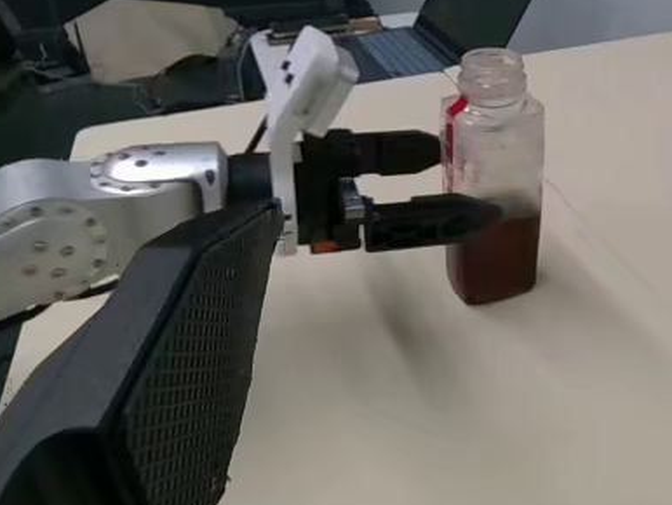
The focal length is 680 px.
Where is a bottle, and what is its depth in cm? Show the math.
Position in the image: (493, 124)
Edge pixels: (444, 176), (542, 176)
Size in the image = 542 - 444 = 98 px
Real size ≈ 5.3 cm
Depth = focal length * real size / size in the image = 680 * 5.3 / 98 = 36.8 cm
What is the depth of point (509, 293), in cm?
41.6
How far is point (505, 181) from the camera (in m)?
0.366
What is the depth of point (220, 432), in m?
0.076
